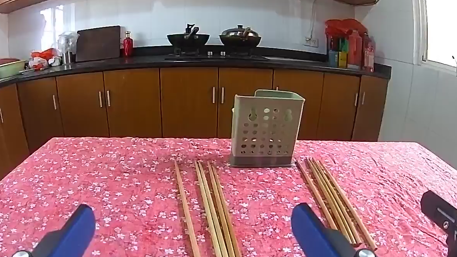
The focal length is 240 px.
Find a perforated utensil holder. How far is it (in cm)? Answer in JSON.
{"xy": [267, 119], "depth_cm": 42.4}
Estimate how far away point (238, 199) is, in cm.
36.6
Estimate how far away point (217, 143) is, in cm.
56.9
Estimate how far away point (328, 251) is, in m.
0.072
